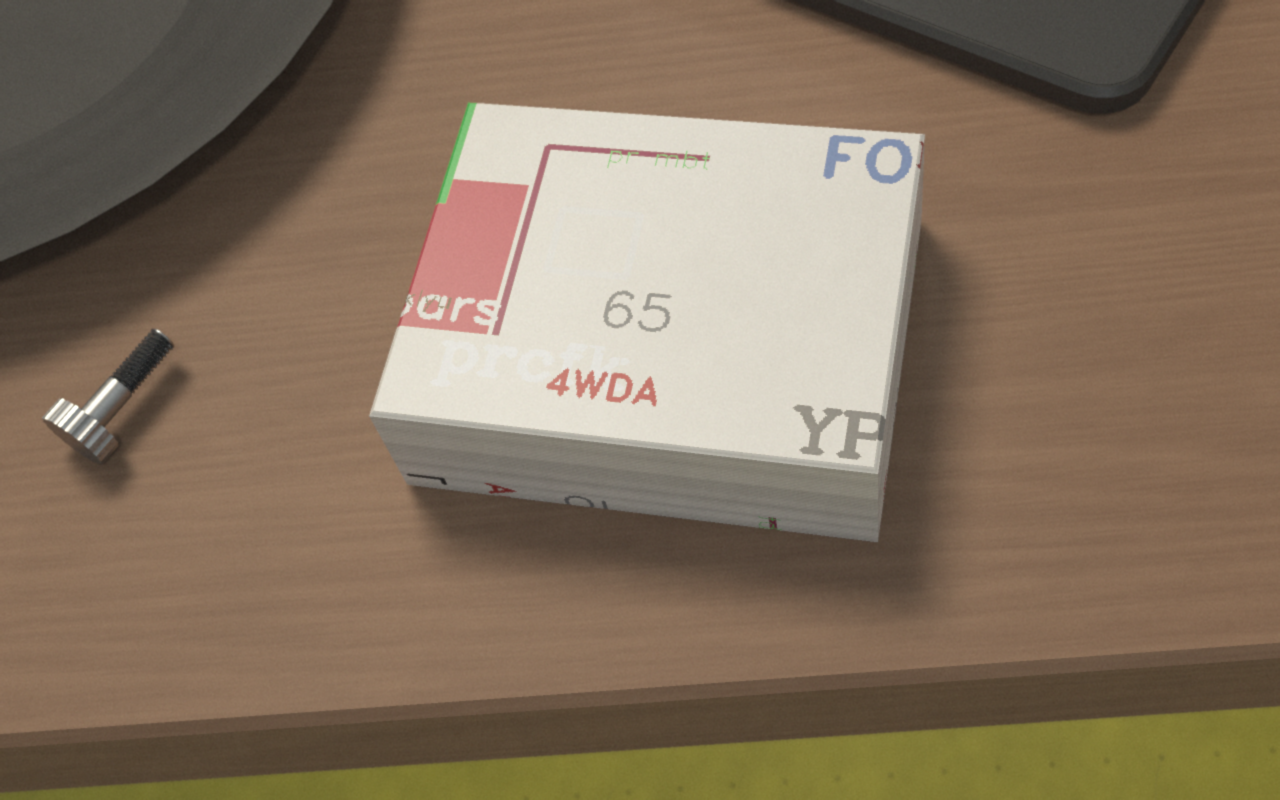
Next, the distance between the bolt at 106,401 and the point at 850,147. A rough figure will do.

The distance is about 152 mm.

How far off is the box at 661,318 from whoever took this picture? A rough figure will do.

Somewhere near 284 mm.

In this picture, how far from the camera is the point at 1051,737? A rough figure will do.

It's 896 mm away.

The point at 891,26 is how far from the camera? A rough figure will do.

About 340 mm.

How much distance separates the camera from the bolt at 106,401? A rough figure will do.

Its depth is about 313 mm.

